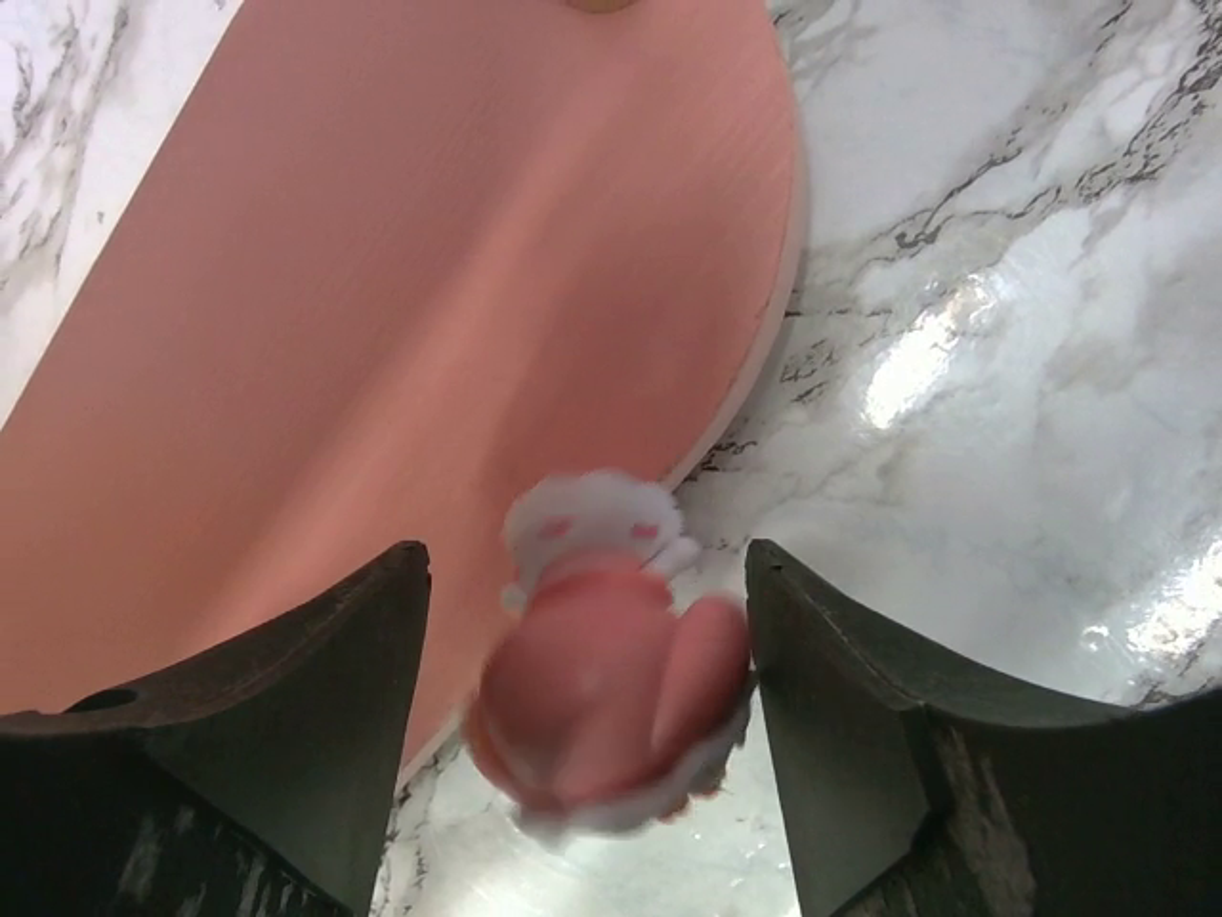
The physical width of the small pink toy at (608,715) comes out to 45 mm.
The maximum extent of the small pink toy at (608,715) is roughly 65 mm.
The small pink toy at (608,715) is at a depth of 122 mm.
